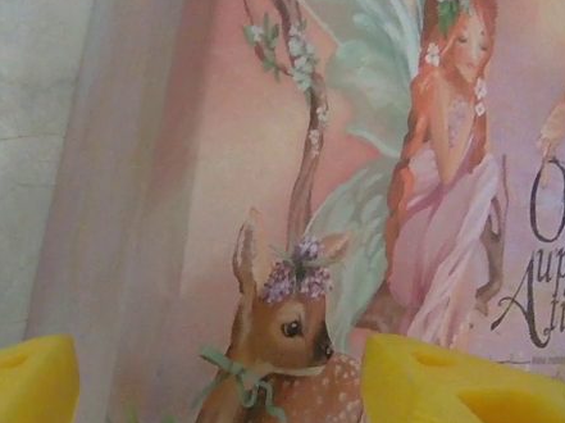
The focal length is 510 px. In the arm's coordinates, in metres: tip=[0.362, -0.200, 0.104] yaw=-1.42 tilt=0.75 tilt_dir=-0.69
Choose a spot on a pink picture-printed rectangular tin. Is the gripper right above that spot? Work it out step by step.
Pink picture-printed rectangular tin: at (409, 165)
Where the gripper would land: (219, 361)
Offset right in the image ≈ 0.051 m
Offset up in the image ≈ 0.037 m
Image right, in the arm's axes = (cos(yaw), sin(yaw)) = (cos(-1.42), sin(-1.42)) = (0.150, -0.989)
Image up, in the arm's axes = (-sin(yaw), cos(yaw)) = (0.989, 0.150)
Move = offset right · image right + offset up · image up = 0.051 · (0.150, -0.989) + 0.037 · (0.989, 0.150) = (0.044, -0.045) m
New position = tip + move = (0.362, -0.200) + (0.044, -0.045) = (0.406, -0.245) m
Length of the move = √(0.044² + (-0.045)²) = 0.063 m
Lined up (within 0.02 m)? 0.063 ≥ 0.02, so no
